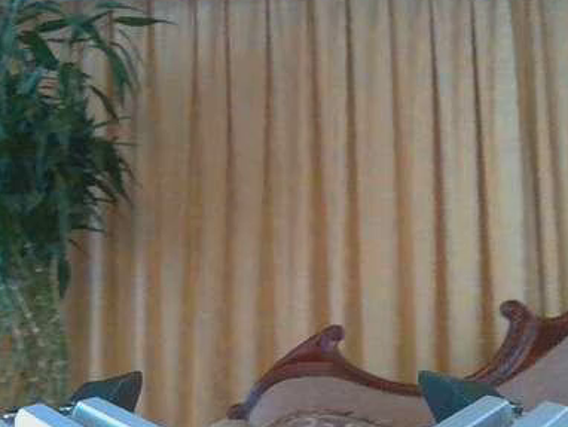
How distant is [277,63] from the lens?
256.7 cm

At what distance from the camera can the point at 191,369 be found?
2.46 m

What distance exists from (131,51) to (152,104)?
0.27m

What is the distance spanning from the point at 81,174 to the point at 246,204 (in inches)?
30.88

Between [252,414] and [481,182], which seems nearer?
[252,414]

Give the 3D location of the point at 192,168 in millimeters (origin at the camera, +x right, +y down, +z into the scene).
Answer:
(-399, -192, 2543)

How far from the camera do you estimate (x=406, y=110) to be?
248.5 cm

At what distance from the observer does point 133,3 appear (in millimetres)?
2676

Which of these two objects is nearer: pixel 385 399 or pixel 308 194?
pixel 385 399

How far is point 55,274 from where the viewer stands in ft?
6.54

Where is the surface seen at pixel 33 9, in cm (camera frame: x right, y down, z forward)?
(-86.6, -70.3, 200.6)

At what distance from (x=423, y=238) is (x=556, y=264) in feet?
1.72

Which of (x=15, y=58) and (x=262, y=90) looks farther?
(x=262, y=90)

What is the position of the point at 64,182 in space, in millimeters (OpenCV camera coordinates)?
(-698, -99, 1832)

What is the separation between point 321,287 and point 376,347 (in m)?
0.33

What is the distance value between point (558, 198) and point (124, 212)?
70.93 inches

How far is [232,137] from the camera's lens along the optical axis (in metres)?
2.54

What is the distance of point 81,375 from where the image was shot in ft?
7.79

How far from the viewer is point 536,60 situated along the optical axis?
245.9 cm

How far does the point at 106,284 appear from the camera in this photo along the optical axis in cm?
250.8

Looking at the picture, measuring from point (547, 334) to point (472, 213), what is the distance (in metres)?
0.66
